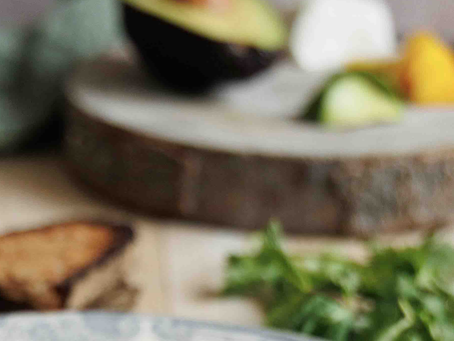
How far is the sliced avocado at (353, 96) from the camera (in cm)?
115.6
